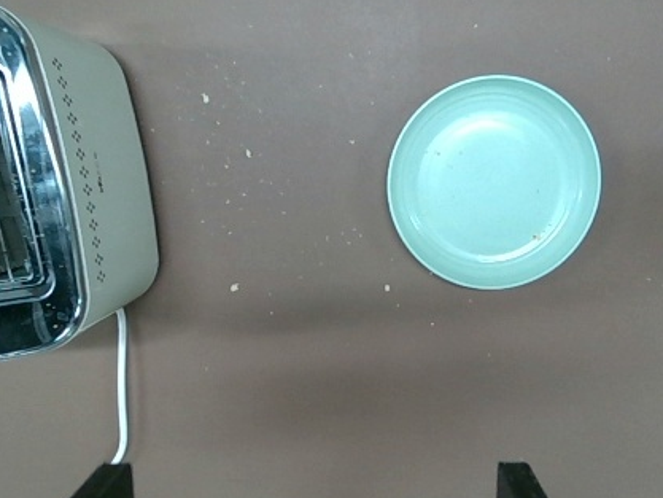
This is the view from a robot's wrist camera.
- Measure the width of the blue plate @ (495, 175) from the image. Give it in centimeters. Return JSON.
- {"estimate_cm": 19.7}
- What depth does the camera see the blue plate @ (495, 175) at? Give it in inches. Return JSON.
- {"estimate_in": 23.1}
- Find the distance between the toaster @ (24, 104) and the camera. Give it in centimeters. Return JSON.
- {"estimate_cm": 41.0}
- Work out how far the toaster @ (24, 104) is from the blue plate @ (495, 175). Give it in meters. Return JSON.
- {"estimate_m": 0.398}
